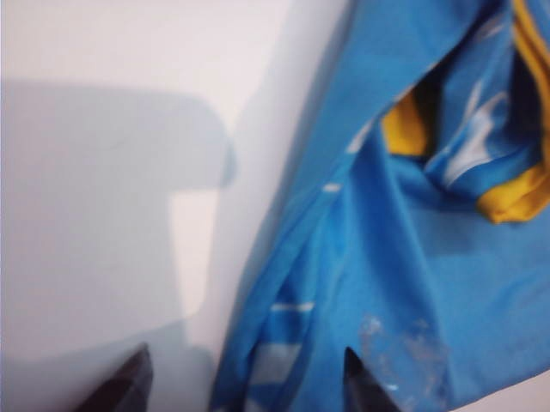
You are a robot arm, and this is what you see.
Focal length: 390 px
**Question:** Who is nearer to the camera, point (274, 29) or point (111, 72)?
**Answer:** point (111, 72)

**Question:** What's farther from the viewpoint: point (312, 114) or point (190, 114)?
**Answer:** point (312, 114)

**Question:** What's the depth of point (70, 282) in this frame in m? Just the number.
**Answer:** 0.098

